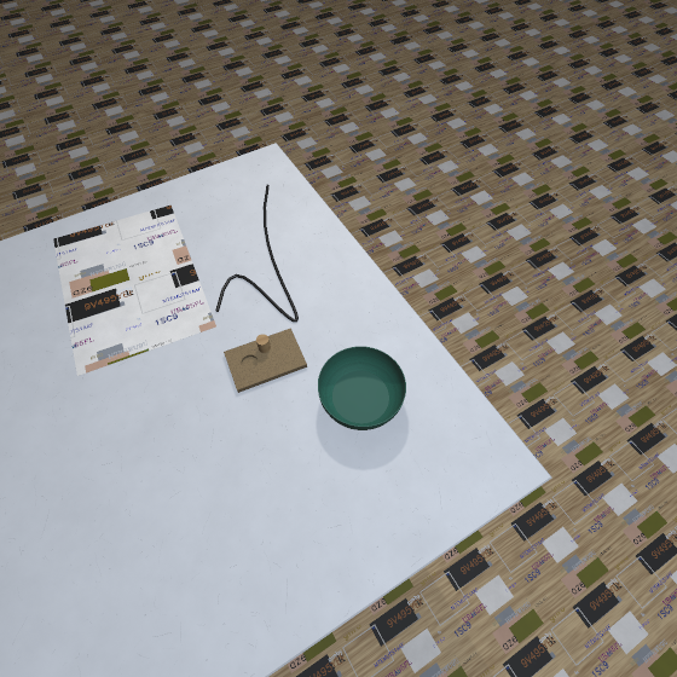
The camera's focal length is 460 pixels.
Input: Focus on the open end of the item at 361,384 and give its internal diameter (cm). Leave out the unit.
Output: 11.7
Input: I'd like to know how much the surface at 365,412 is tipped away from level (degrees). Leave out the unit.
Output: 0
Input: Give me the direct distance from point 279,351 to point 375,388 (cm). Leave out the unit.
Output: 15.2
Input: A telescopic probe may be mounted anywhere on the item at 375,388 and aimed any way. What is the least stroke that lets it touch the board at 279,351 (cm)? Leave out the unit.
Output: 3.9
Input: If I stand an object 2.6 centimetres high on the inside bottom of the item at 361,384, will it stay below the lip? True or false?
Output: true
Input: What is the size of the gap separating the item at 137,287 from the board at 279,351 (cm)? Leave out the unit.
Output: 5.3
